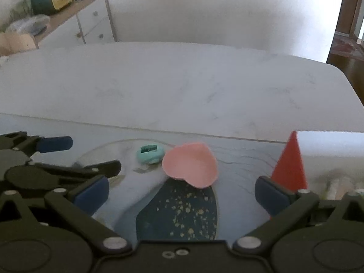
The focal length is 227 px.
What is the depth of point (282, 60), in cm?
46.0
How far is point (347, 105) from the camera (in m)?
0.364
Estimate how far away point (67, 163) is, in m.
0.289
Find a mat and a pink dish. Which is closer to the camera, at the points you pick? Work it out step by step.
Mat: pixel (182, 209), depth ≈ 25.3 cm
Pink dish: pixel (190, 164), depth ≈ 27.9 cm
Depths: 25.3 < 27.9
Answer: mat
